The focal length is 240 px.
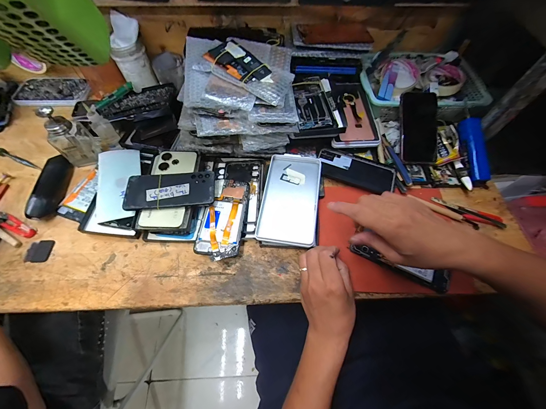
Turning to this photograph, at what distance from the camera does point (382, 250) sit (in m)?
0.32

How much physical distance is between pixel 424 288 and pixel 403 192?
0.589ft

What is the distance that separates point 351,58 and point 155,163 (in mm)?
468

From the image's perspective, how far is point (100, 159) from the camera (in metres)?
0.48

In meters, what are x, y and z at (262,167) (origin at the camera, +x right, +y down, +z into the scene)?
(-0.021, -0.077, 0.496)

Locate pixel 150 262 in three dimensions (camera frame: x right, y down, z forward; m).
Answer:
(-0.213, 0.101, 0.411)

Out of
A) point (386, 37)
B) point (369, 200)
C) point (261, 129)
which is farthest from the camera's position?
point (386, 37)

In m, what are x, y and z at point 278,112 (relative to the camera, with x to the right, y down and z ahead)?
(0.009, -0.158, 0.406)

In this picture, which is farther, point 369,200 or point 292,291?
point 292,291

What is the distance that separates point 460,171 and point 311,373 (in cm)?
45.7

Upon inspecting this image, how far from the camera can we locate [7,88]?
0.59m

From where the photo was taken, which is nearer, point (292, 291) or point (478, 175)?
point (292, 291)

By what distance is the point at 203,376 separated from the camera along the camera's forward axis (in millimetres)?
904

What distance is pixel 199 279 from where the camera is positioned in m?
0.40

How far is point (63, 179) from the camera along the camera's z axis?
1.550ft

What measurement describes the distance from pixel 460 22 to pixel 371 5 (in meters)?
0.19

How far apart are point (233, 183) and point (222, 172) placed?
44 millimetres

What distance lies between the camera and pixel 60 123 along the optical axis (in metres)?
0.44

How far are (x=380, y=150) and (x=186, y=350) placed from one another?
1000 millimetres

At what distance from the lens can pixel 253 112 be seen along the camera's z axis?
403 millimetres

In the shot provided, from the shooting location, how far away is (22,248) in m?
0.42

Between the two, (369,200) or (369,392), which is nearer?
(369,200)

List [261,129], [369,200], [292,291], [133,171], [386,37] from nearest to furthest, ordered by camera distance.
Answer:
1. [369,200]
2. [292,291]
3. [261,129]
4. [133,171]
5. [386,37]
